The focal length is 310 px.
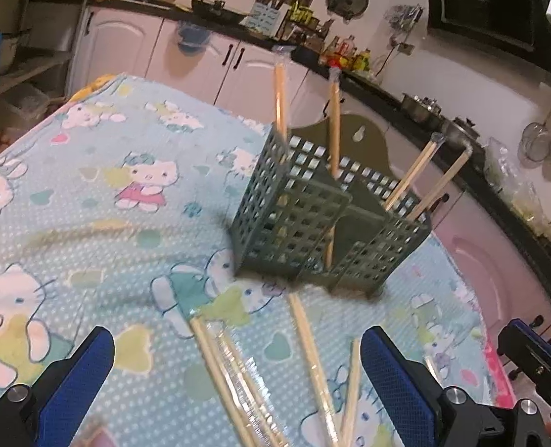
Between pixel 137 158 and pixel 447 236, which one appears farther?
pixel 447 236

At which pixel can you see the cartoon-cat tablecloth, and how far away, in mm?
(4, 248), 164 mm

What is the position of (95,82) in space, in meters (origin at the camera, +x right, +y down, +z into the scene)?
(-0.344, -0.293, 0.484)

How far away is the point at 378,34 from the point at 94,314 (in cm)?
242.2

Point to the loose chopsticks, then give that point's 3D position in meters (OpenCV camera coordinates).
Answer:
(271, 422), at (0.001, 0.132, 0.173)

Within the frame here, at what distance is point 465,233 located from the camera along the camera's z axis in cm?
63.8

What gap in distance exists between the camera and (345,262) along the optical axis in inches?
11.73

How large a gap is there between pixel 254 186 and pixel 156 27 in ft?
4.74

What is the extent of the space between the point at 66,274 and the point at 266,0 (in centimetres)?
218.1

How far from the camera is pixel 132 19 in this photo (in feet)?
3.76

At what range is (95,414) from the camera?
12.3cm

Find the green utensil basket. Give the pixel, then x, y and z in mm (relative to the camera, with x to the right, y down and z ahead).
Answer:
[326, 225], at (44, 2, 261)

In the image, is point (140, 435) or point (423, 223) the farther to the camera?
point (423, 223)

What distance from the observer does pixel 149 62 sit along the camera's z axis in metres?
1.32

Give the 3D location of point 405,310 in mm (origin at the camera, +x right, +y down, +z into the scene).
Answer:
(166, 104, 347)

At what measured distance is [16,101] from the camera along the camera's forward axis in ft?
2.67

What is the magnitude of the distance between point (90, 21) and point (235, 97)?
2.976 feet

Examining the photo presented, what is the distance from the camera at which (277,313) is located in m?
0.26

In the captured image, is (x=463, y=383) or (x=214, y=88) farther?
(x=214, y=88)

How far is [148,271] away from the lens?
22.4 cm
